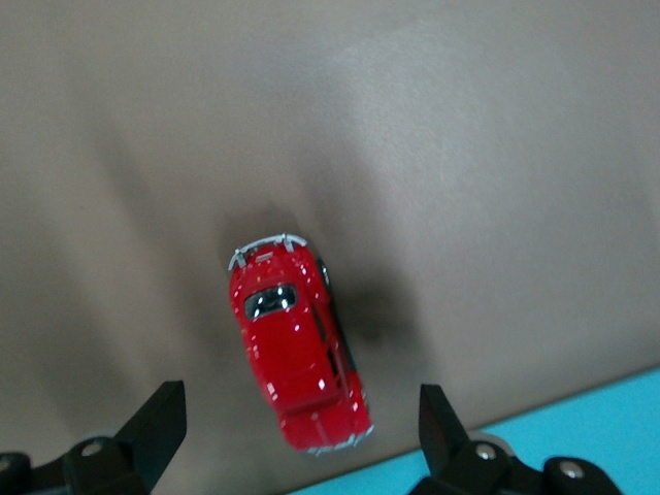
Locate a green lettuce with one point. Can't see any green lettuce
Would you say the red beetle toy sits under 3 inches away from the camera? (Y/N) N
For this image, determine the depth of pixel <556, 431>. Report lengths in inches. Roughly 8.2 inches
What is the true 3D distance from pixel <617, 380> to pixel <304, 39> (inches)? Roughly 9.1 inches
